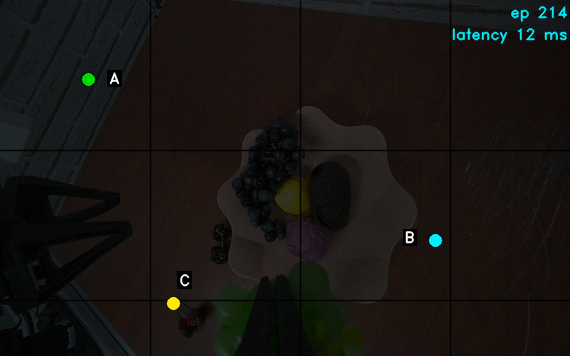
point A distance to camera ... 22.0 inches.
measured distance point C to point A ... 23.9 inches.
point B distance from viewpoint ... 10.5 inches.
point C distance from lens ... 14.5 inches.
